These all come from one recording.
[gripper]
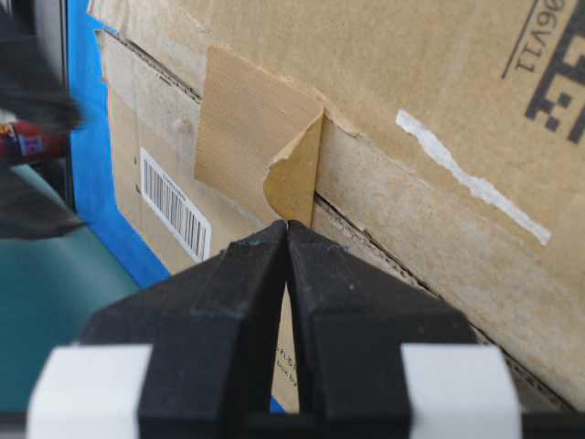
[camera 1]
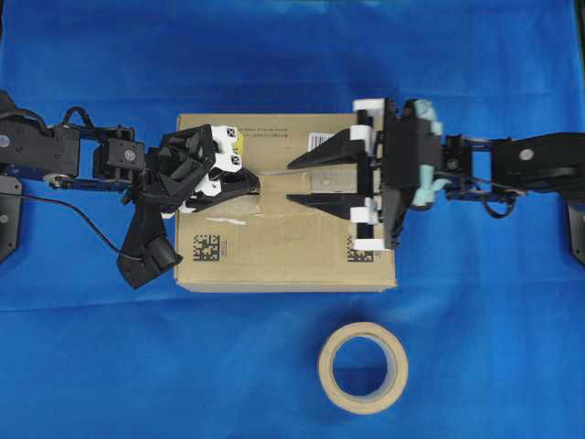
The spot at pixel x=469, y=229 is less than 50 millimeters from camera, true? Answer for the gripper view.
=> No
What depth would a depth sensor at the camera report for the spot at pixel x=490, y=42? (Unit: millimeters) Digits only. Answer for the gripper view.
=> 92
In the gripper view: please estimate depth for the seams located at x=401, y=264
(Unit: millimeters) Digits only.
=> 119
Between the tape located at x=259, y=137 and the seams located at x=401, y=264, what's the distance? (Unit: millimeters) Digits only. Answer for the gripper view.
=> 52
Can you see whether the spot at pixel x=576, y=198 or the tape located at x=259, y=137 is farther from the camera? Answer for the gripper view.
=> tape located at x=259, y=137
